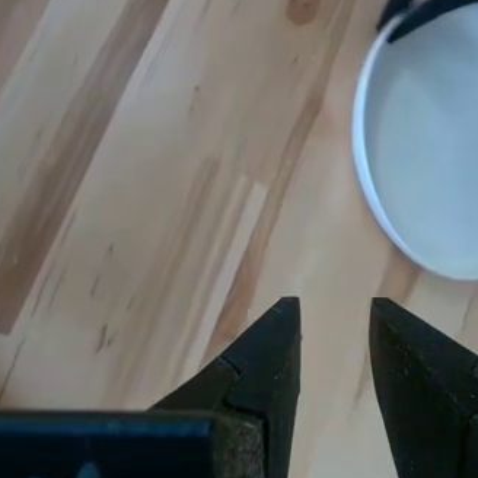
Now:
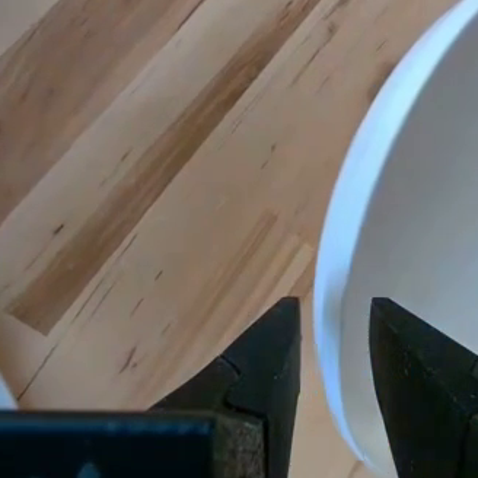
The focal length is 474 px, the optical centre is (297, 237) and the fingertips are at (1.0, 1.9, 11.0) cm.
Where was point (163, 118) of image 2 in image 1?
[71, 81]
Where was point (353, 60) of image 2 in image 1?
out of view
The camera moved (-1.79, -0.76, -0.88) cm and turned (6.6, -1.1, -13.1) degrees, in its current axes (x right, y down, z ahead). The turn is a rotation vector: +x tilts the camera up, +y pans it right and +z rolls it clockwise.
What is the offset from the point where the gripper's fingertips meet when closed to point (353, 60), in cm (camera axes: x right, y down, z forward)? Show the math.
In image 1: out of view, so can't triangulate
Depth by eye: about 28.2 cm
Right of the camera = (x - centre x) * depth / focal length = (353 - 297) * 28.2 / 474 = 3.3 cm
Down from the camera = (y - centre y) * depth / focal length = (60 - 237) * 28.2 / 474 = -10.5 cm
Offset = (right, down, depth) - fingertips = (3.3, -10.5, 28.2) - (1.0, 1.9, 11.0) = (2.3, -12.4, 17.2) cm
Is that point where the fingertips would close? no
